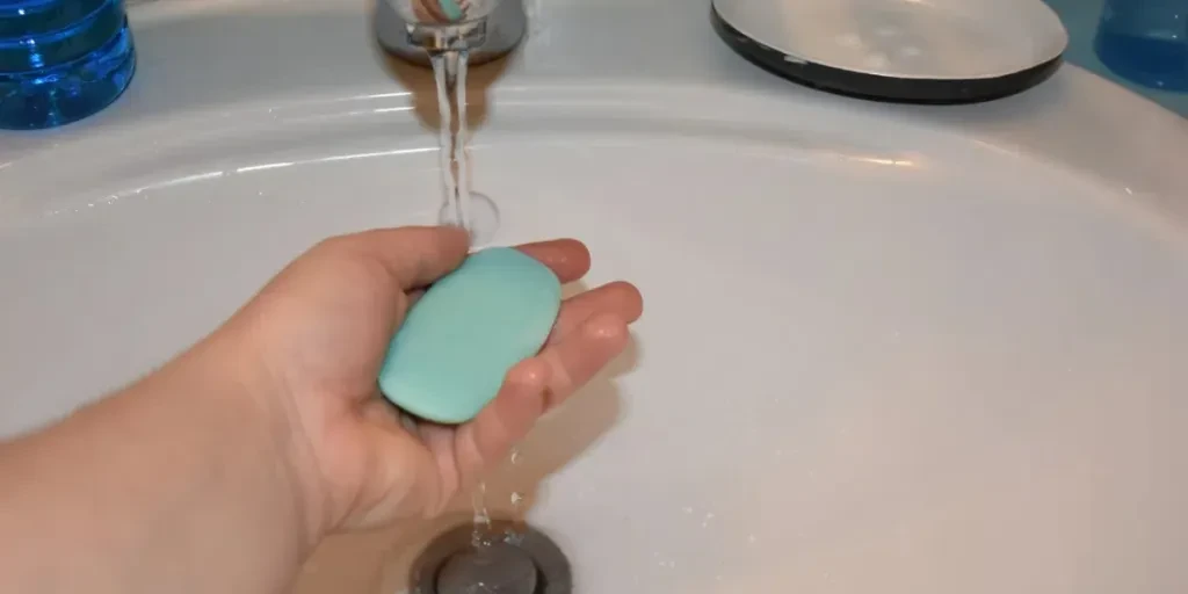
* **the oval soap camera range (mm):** 624
